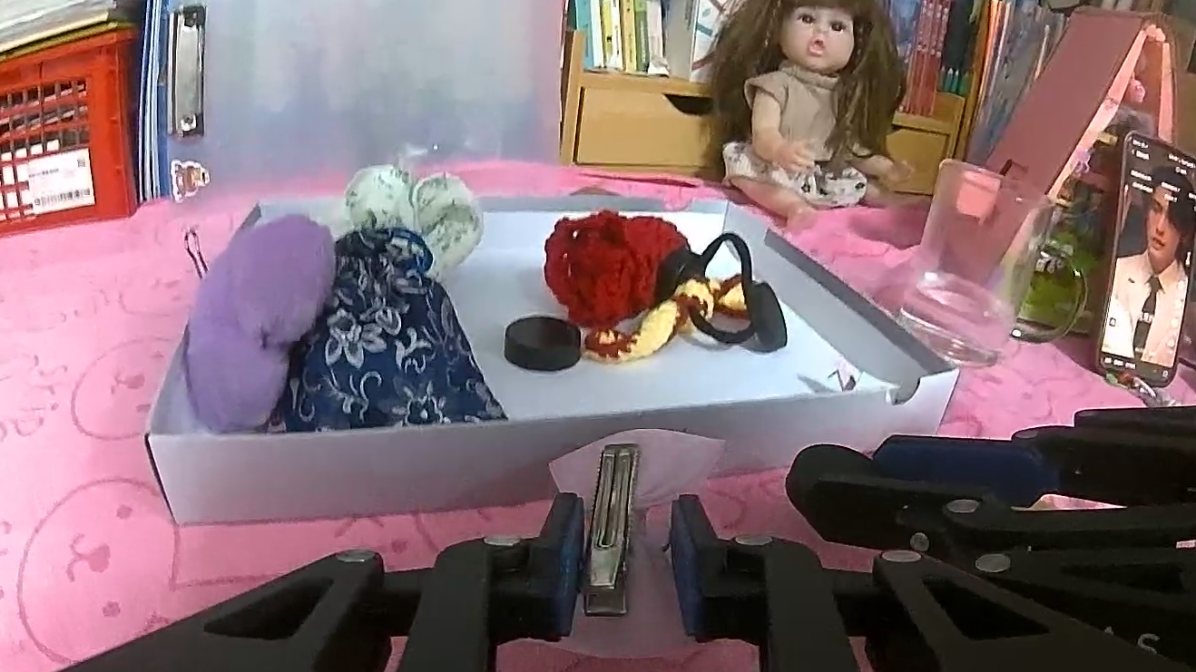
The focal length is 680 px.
Switching sharp focus from the black disc to the purple pouch located at (259, 320), should the focus distance move farther or nearer?
nearer
If I drag the purple pouch located at (259, 320) straight away from the phone, which way does it move in the image, left or right?
left
If x increases rightward in the image, is the image x of the green-white pouch located at (426, 208) minus the image x of the hair clip negative or positive?
negative
To list the black disc after the doll when naming things across the image from one edge to the other, which edge, left or right, do you begin at?
right
To switch this shot from landscape to portrait, suppose you rotate it a quarter turn to the left, counterclockwise. Would the black disc then sit below or above the doll?
below
Is it wrong to say that the phone sits left of the hair clip from the camera's point of view?
yes
